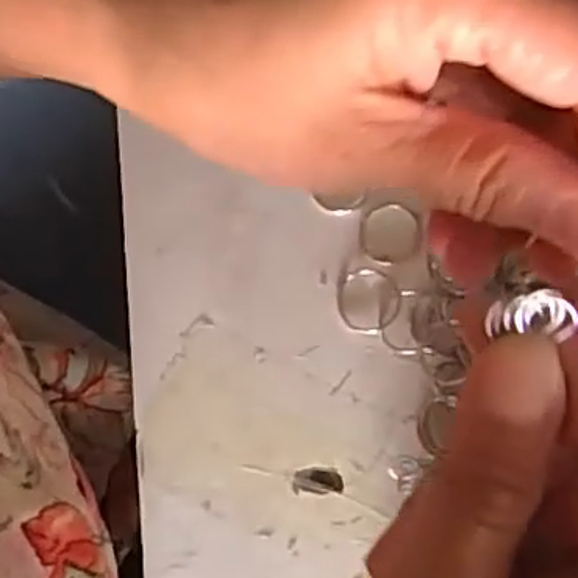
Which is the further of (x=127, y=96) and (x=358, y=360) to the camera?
(x=358, y=360)

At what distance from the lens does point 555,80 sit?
15.9cm

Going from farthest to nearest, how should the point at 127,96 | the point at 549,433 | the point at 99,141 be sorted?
1. the point at 99,141
2. the point at 127,96
3. the point at 549,433

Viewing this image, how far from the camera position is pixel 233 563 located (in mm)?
333

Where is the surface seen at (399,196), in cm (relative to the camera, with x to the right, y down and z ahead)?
(4.3, -3.7, 34.7)

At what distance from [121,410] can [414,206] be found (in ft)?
0.478

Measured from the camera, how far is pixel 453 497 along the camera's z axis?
0.506ft

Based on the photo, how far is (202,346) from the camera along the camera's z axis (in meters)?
0.343

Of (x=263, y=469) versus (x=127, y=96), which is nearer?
(x=127, y=96)

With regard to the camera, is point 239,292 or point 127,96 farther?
point 239,292

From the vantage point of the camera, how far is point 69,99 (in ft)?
1.505

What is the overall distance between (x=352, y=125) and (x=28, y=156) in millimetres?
321

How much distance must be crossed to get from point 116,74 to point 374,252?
166mm

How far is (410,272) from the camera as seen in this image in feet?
1.127

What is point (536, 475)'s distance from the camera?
0.518 ft

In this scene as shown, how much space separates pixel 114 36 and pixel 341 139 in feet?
0.191

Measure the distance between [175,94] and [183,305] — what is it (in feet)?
0.552

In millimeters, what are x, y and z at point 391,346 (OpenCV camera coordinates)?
(39, 22, 339)

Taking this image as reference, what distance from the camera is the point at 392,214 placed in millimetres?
347

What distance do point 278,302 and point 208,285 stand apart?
0.028 meters

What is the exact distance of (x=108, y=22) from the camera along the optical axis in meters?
0.196

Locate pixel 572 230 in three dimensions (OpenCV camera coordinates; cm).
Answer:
(5.7, -1.2, 17.6)

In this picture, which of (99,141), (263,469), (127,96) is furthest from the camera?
(99,141)
